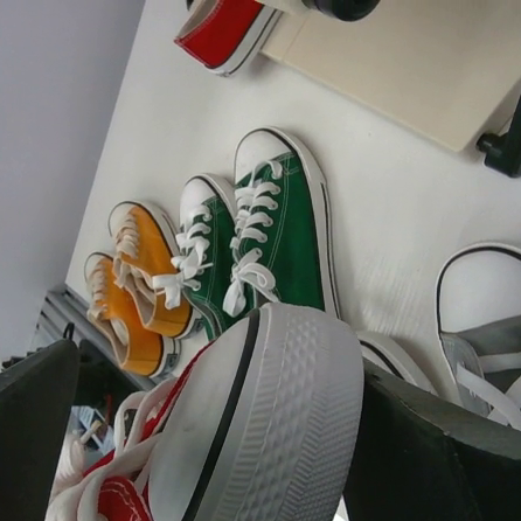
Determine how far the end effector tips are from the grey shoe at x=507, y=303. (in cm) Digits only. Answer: 21.6
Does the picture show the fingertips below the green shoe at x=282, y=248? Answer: Yes.
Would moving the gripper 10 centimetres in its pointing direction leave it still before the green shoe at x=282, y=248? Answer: Yes.
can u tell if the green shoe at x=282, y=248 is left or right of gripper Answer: right
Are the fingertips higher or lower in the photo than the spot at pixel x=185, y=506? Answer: Higher.
